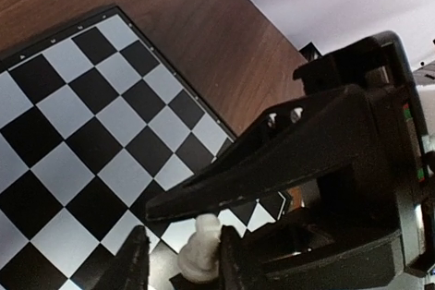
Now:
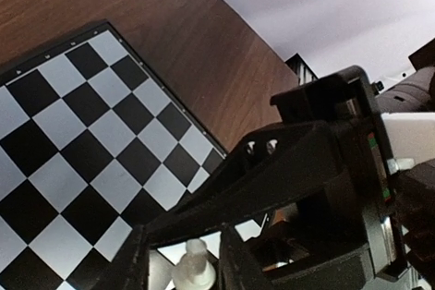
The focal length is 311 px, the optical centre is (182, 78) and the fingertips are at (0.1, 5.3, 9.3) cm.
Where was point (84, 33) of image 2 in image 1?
[92, 17]
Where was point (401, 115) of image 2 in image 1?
out of view
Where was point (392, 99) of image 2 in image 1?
[422, 77]
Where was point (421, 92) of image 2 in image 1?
out of view
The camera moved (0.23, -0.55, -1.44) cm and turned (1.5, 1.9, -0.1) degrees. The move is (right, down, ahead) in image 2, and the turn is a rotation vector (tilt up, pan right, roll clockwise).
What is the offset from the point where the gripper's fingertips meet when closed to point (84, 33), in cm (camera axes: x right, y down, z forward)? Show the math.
Same point in image 1: (92, 17)
Lens distortion: small
Without the rotation = (92, 17) rotated by (-1.5, -1.9, 0.1) degrees = (81, 25)
Shift in y = 25 - 33 = -8 px, too small to triangulate
Depth ~ 28.5 cm
Right of the camera ~ -9.3 cm
Down from the camera ~ -4.3 cm
From the fingertips = (right, down, depth) - fingertips = (-9.3, -4.3, 28.5) - (0.1, 5.3, 9.3) = (-9.4, -9.6, 19.2) cm
Would closing now pinch that exact spot? no
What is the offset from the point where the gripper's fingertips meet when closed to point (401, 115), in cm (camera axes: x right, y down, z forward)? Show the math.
Same point in image 1: out of view, so can't triangulate
Depth ~ 9.9 cm
Right of the camera ~ 8.4 cm
Down from the camera ~ 1.4 cm
From the fingertips = (right, down, depth) - fingertips = (8.4, 1.4, 9.9) - (0.1, 5.3, 9.3) = (8.3, -3.9, 0.6) cm
Would closing now pinch that exact spot? no
